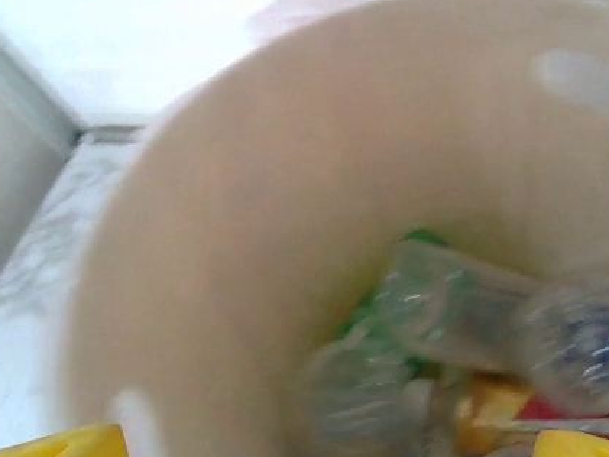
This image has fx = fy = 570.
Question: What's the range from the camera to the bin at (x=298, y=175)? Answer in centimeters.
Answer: 32.7

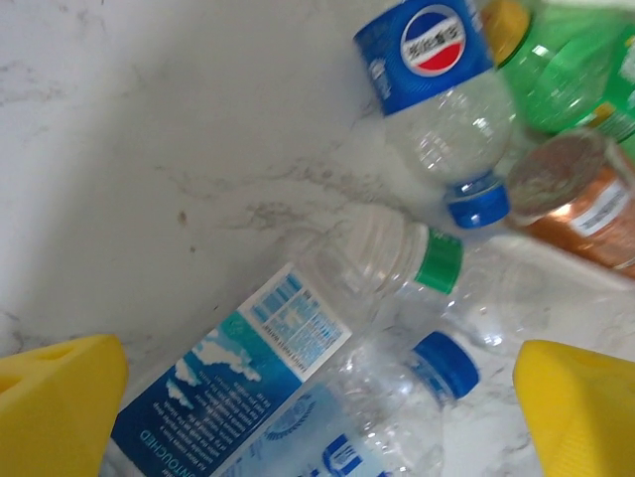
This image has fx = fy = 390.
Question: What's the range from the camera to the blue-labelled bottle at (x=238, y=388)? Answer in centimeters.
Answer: 14.6

